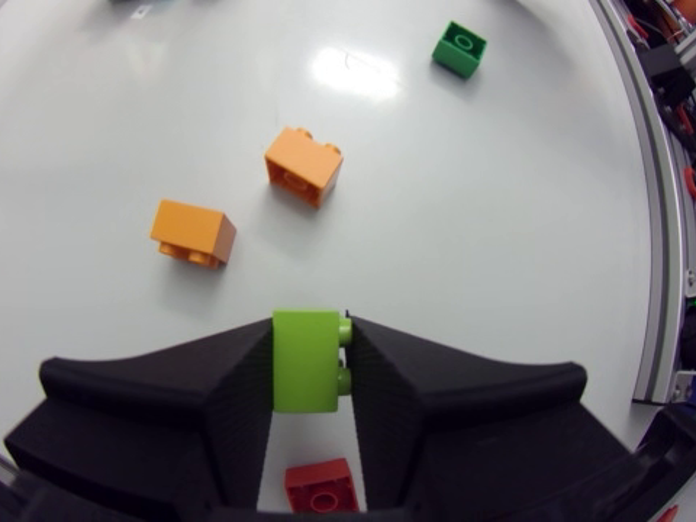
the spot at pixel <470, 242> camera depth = 182 mm.
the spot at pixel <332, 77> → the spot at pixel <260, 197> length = 93 mm.
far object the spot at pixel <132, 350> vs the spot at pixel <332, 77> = The spot at pixel <332, 77>.
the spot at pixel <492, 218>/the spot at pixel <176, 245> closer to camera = The spot at pixel <176, 245>.
